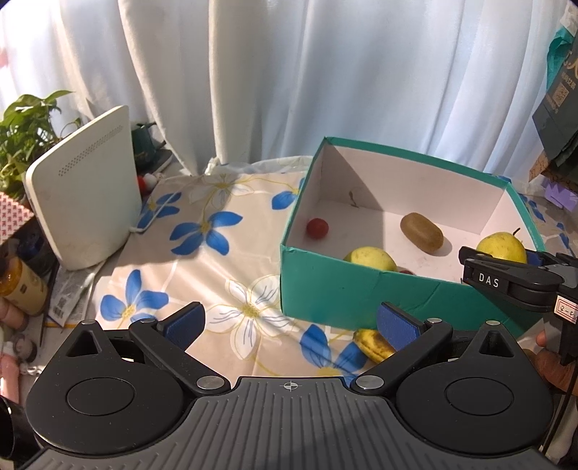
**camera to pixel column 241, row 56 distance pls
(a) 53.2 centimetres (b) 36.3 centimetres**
(b) 36.3 centimetres

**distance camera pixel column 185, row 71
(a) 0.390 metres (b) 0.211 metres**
(a) 0.390 metres

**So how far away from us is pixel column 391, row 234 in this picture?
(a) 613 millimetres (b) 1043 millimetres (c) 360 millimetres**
(c) 360 millimetres

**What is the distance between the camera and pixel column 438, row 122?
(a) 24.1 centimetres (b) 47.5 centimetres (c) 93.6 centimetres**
(b) 47.5 centimetres

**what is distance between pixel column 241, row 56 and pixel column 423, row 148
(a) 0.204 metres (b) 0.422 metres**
(b) 0.422 metres

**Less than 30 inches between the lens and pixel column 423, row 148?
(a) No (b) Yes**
(b) Yes

